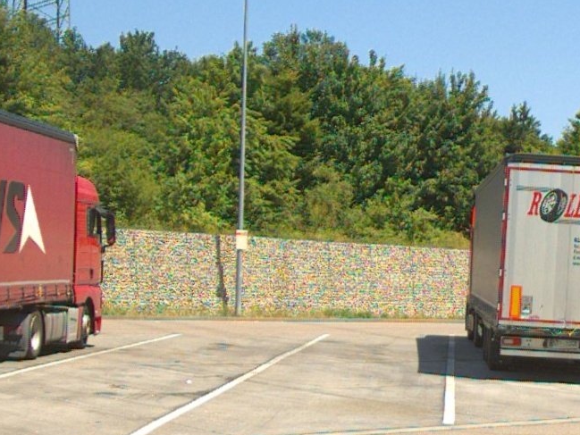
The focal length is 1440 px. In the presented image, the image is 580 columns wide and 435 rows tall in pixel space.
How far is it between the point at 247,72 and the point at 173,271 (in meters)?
10.9

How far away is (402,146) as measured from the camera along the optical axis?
5788 cm

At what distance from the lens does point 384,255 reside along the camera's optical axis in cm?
5380

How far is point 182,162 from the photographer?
5294 cm

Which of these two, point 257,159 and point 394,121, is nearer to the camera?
point 257,159

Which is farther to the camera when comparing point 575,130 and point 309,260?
point 575,130

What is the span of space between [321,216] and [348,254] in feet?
6.01

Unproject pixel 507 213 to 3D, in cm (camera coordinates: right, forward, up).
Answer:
(399, 2644, 9)

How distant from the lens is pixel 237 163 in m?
53.1

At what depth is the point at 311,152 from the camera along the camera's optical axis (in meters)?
56.8

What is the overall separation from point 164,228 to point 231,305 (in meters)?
3.62

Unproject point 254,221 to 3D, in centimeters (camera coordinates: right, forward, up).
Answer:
(-125, 5286, -15)

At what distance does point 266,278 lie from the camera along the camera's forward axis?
50.1 metres

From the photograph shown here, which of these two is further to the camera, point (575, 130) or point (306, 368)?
point (575, 130)

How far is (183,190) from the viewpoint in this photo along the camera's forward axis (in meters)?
51.2

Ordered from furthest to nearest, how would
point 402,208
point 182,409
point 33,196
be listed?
1. point 402,208
2. point 33,196
3. point 182,409

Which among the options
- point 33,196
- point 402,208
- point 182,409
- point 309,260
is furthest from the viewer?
point 402,208

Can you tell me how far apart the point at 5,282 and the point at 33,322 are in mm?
1762

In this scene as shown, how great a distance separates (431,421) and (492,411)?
2.12m

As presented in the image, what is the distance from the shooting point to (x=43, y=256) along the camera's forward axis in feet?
87.8

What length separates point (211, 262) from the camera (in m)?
48.9

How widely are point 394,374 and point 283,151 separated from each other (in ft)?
92.2

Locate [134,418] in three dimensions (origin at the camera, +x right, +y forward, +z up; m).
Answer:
(-1.90, 18.00, -2.35)
